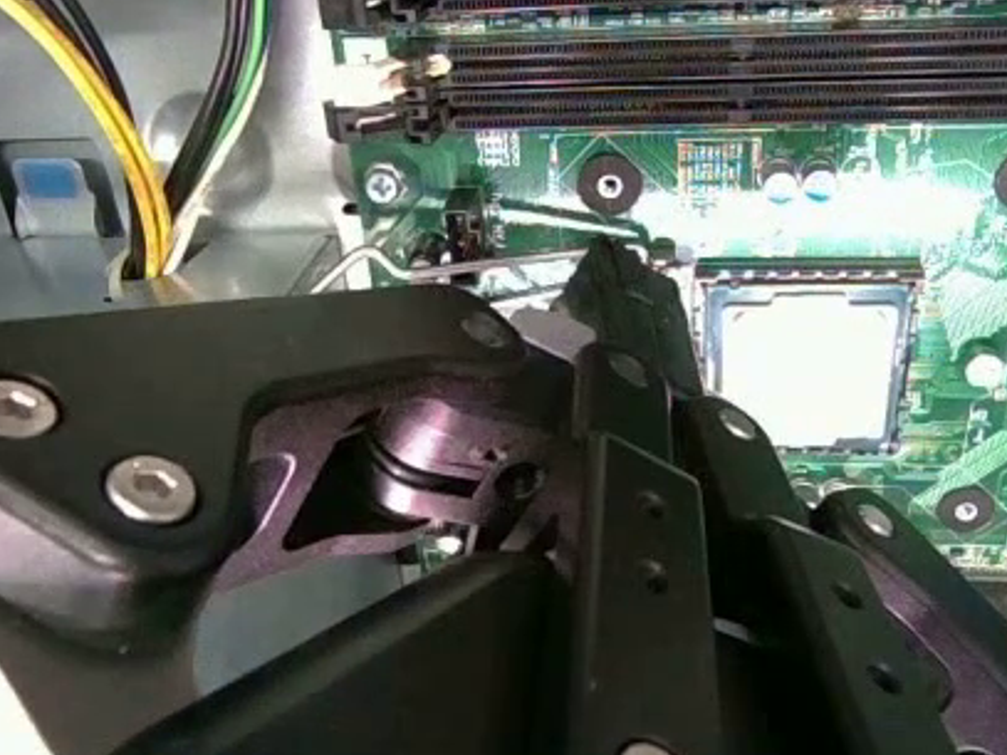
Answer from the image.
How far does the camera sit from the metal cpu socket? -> Roughly 193 mm
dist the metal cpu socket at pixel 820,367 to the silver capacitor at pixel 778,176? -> Roughly 39 mm
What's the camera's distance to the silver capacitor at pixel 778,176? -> Roughly 179 mm
